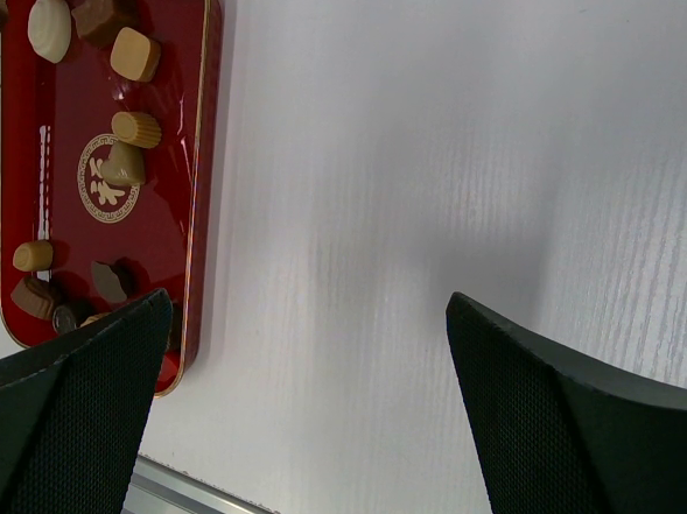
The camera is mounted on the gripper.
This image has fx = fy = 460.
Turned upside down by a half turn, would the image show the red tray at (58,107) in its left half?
no
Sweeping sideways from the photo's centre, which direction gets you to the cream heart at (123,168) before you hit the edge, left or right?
left
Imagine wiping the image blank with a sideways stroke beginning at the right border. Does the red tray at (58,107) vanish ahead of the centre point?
no
